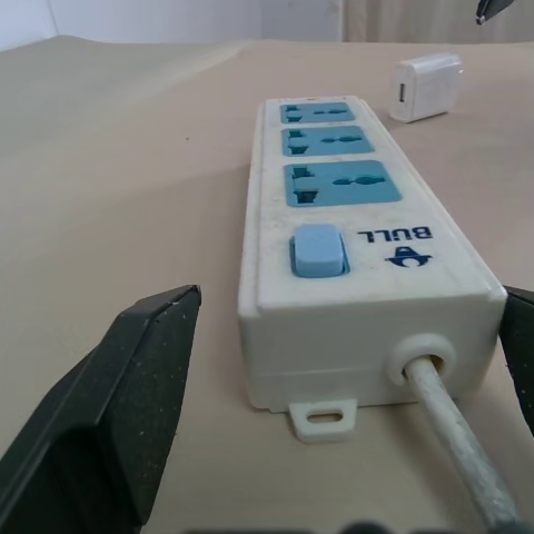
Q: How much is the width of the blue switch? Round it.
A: roughly 1 centimetre
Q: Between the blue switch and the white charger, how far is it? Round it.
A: roughly 22 centimetres
